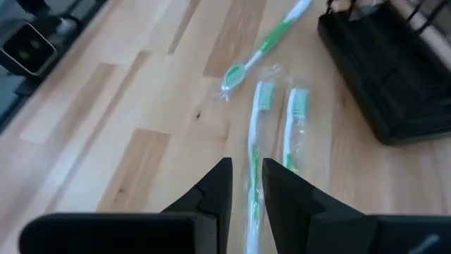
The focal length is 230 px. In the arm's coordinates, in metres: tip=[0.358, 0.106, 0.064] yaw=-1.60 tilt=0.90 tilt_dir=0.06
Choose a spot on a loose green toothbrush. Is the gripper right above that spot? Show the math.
Loose green toothbrush: at (264, 43)
Spot straight below the gripper: (249, 204)
Error right in the image ≈ 0.024 m
Error up in the image ≈ 0.172 m
Image right, in the arm's axes = (cos(yaw), sin(yaw)) = (cos(-1.60), sin(-1.60)) = (-0.029, -1.000)
Image up, in the arm's axes = (-sin(yaw), cos(yaw)) = (1.000, -0.029)
Move = error right × image right + error up × image up = 0.024 × (-0.029, -1.000) + 0.172 × (1.000, -0.029) = (0.171, -0.029) m
Goal = tip + move = (0.358, 0.106) + (0.171, -0.029) = (0.529, 0.077) m
Length of the move = √(0.171² + (-0.029)²) = 0.173 m
Lined up (within 0.02 m)? 0.173 ≥ 0.02, so no
